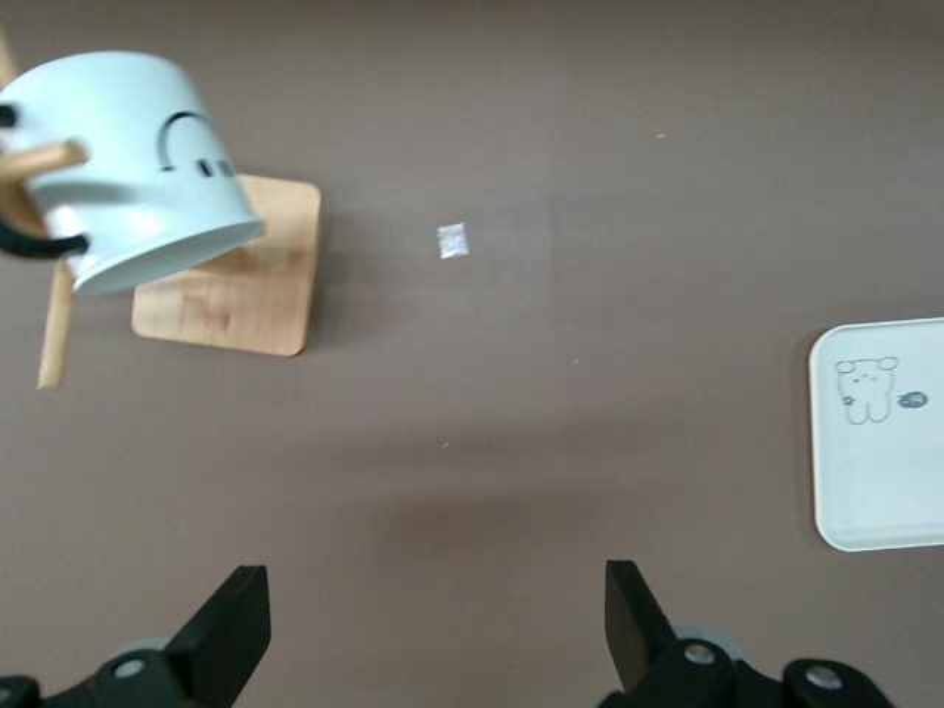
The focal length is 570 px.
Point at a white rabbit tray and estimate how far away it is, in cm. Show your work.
Position in the image: (876, 375)
Endpoints: (876, 323), (876, 547)
Span in the image = 547 - 323 = 224 px
Physical span: about 21.8 cm
Depth = focal length * physical span / span in the image = 570 * 21.8 / 224 = 55.5 cm
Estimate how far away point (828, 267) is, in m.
0.538
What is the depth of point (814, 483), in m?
0.549
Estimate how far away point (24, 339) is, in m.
0.541
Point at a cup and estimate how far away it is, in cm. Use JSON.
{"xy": [155, 205], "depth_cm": 25.9}
